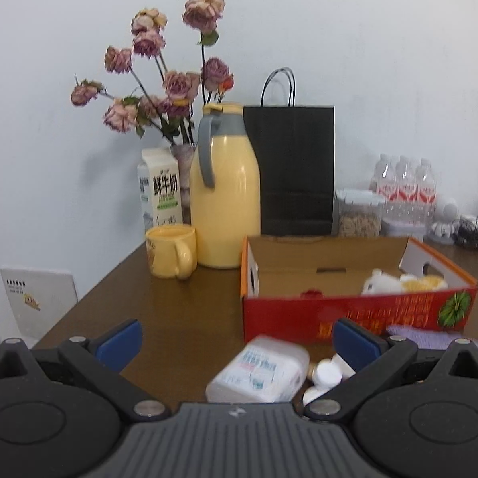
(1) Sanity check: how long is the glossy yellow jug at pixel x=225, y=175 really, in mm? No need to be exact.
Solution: Somewhere around 315 millimetres.
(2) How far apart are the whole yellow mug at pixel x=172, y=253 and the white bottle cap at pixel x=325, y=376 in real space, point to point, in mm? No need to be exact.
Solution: About 349 millimetres.
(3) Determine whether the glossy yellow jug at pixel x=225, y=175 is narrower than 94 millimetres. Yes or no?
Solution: no
